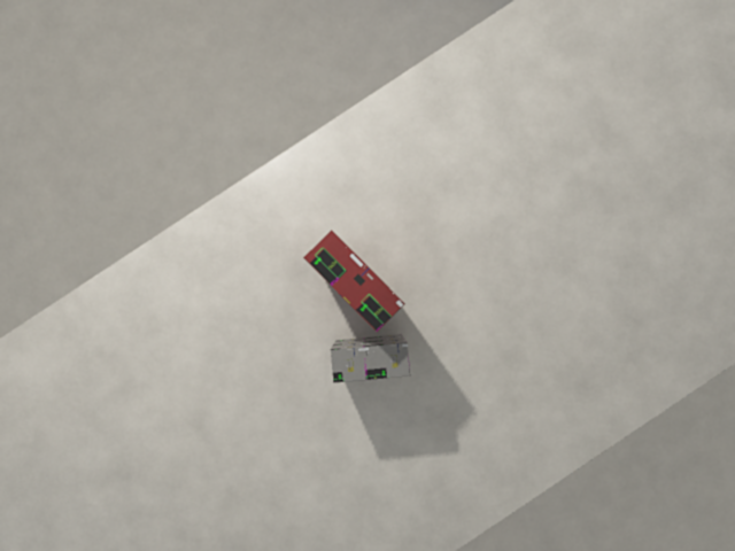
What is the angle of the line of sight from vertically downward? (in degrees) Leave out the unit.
1
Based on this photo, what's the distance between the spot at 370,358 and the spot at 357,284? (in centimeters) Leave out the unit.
9.9
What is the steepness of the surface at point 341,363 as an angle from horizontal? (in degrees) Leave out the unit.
0
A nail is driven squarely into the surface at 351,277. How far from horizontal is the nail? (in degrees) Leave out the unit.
90
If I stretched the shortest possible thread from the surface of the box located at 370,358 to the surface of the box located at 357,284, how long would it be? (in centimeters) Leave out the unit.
1.8
